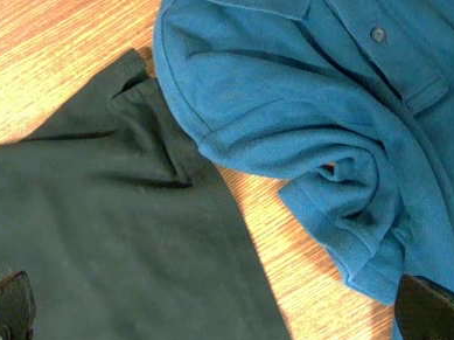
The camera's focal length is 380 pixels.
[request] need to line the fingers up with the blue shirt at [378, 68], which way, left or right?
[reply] Right
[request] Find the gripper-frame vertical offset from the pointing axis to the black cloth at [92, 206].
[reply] Down: 9.5 cm
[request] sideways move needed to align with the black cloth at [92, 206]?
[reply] Left: 10.7 cm
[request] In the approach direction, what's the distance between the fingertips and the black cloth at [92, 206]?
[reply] 18.8 cm
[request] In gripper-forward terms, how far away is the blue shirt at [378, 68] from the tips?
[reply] 22.9 cm
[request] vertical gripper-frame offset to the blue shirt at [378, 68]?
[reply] Up: 0.8 cm
